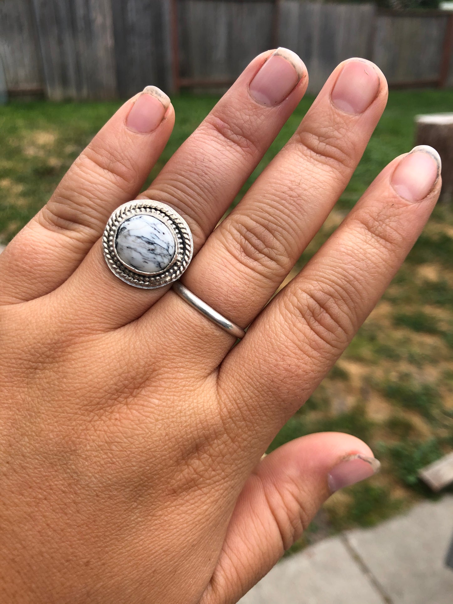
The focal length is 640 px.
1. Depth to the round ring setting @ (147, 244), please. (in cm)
15.9 centimeters.
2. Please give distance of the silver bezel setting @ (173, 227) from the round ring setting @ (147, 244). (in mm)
10 millimeters.
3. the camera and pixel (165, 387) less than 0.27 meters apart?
Yes.
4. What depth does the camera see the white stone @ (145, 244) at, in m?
0.159 meters.
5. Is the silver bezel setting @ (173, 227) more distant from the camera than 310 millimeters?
No.
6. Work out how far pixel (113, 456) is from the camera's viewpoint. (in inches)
6.3 inches.
